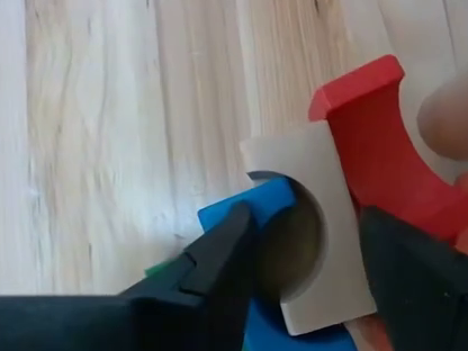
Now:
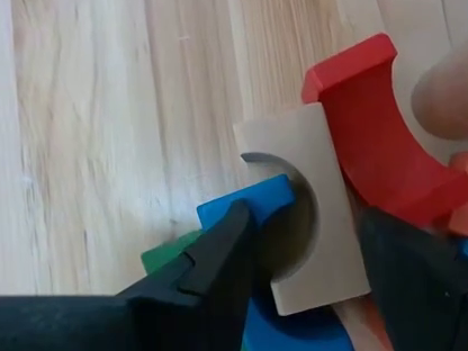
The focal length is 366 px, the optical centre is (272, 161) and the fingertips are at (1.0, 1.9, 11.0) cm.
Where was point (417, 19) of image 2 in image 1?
[424, 41]
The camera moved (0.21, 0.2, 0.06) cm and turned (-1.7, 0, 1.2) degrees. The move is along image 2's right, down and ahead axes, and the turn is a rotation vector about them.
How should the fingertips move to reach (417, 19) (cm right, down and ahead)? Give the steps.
In image 1: (424, 41)
Lens distortion: small
Corrected for the turn = (424, 41) rotated by (1.7, 0, -1.2) degrees = (423, 26)
Disparity in y = 26 - 19 = 7 px, too small to triangulate
Estimated depth ≈ 12.4 cm
Right of the camera = (x - centre x) * depth / focal length = (417 - 272) * 12.4 / 366 = 4.9 cm
Down from the camera = (y - centre y) * depth / focal length = (19 - 161) * 12.4 / 366 = -4.8 cm
From the fingertips = (right, down, depth) - fingertips = (4.9, -4.8, 12.4) - (1.0, 1.9, 11.0) = (3.9, -6.7, 1.4) cm
Would the fingertips close on that exact spot? no
